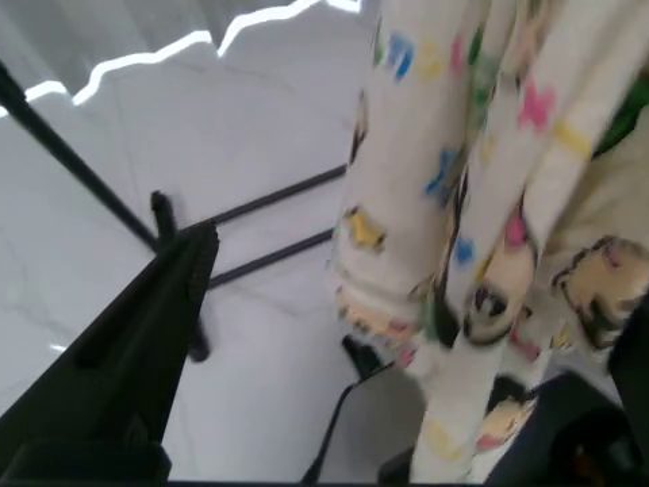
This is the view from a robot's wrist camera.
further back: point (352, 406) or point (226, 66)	point (226, 66)
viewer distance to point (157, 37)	1297 millimeters
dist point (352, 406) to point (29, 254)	848 millimeters
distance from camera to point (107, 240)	992 millimeters
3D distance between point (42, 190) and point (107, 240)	250 millimeters
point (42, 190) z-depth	1087 millimeters
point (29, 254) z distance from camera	994 millimeters
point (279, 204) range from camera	978 millimeters
